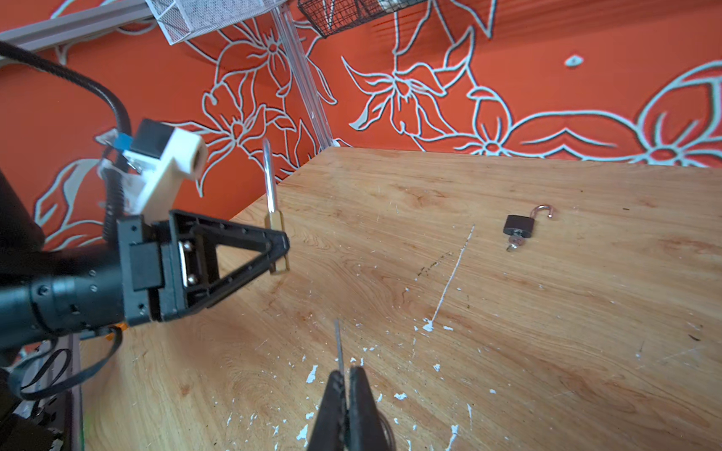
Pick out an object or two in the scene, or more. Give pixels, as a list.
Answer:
- thin silver key (339, 344)

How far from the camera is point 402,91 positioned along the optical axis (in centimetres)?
63.7

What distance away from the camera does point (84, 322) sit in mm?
180

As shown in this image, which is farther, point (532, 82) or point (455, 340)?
point (532, 82)

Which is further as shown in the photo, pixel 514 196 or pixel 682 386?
pixel 514 196

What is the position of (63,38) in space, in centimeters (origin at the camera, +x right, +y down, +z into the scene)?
(-50.7, -30.0, 45.1)

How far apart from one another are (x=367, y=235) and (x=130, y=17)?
58.9 cm

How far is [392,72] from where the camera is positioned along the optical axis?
0.627 meters

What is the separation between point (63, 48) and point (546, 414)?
836mm

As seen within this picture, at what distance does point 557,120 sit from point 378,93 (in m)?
0.374

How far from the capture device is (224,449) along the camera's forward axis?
0.283 metres

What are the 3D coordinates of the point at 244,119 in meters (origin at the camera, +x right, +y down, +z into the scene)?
(-0.306, -0.260, 0.719)

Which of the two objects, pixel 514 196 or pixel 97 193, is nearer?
pixel 514 196

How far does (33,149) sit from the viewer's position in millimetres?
468

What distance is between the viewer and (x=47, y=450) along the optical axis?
1.050 ft

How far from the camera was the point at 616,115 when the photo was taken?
430 millimetres

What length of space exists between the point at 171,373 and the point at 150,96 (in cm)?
51.9

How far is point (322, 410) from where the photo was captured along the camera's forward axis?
0.074 m
